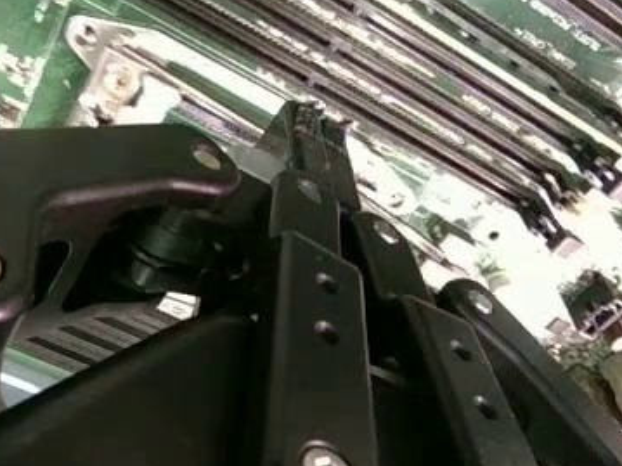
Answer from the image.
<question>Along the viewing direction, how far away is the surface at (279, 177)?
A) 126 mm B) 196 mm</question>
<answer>A</answer>
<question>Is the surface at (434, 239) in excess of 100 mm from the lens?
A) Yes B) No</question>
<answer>A</answer>
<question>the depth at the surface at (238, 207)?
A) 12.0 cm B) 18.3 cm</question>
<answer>A</answer>
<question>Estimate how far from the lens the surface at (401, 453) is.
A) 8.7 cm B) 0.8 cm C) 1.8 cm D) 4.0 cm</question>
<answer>A</answer>
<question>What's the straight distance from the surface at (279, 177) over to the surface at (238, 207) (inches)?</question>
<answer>0.4 in</answer>
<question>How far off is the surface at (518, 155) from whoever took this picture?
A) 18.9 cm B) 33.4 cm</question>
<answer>A</answer>
